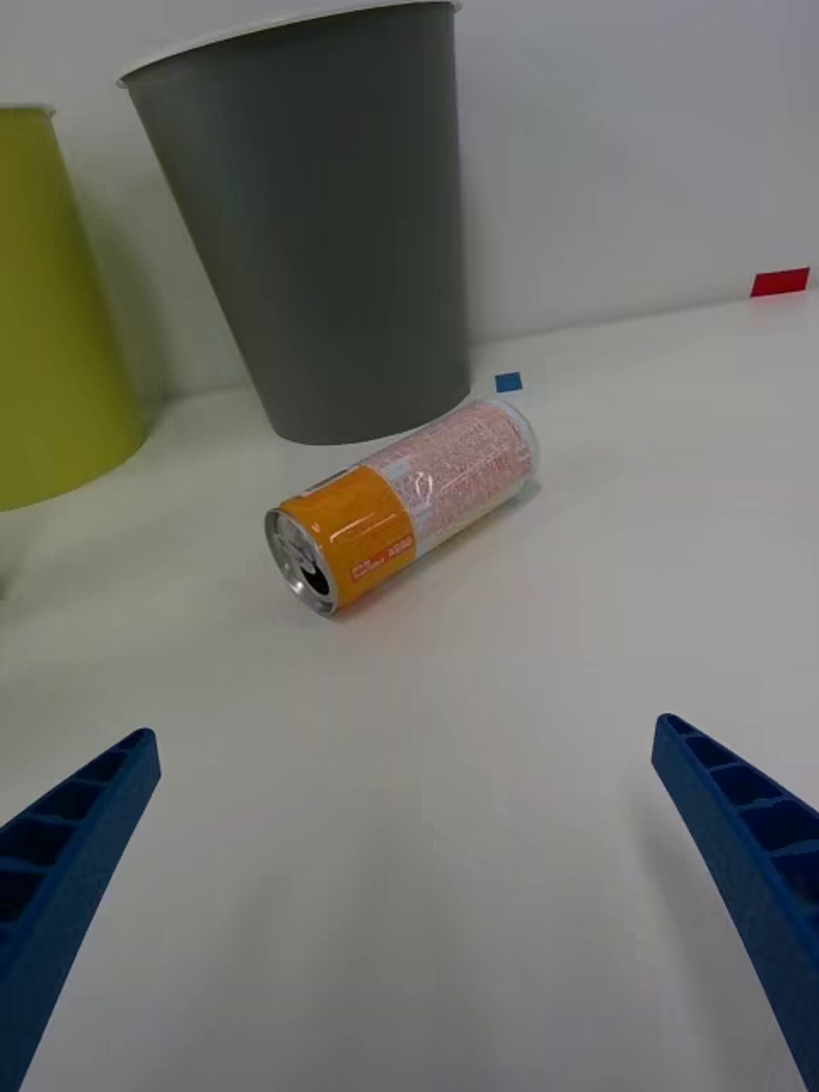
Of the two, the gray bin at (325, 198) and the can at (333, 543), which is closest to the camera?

Looks like the can.

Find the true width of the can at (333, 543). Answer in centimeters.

About 4.9 cm across.

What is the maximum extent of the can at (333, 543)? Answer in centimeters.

I make the can at (333, 543) about 13.8 cm.

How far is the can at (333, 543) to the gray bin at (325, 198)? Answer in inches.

Around 8.4 in.

